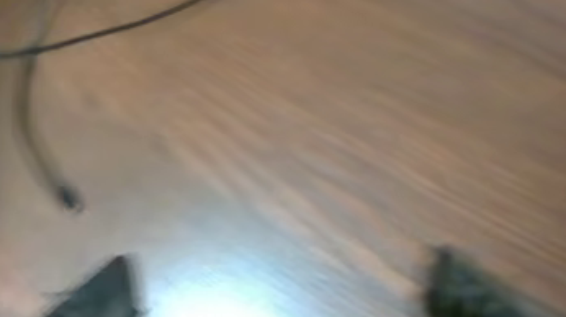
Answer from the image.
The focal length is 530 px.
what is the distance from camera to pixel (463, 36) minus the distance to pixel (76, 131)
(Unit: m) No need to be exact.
That's about -0.10 meters.
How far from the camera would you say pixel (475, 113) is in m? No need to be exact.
Maybe 0.38 meters.
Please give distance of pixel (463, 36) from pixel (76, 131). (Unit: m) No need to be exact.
~0.35 meters
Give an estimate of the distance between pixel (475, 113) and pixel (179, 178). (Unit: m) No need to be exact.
Close to 0.24 meters.
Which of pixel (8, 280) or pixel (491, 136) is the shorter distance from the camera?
That would be pixel (491, 136).
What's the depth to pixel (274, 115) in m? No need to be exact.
Roughly 0.43 meters from the viewpoint.
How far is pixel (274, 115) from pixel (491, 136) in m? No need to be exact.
approx 0.16 meters
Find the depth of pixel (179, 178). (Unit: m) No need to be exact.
The depth is 0.45 meters.
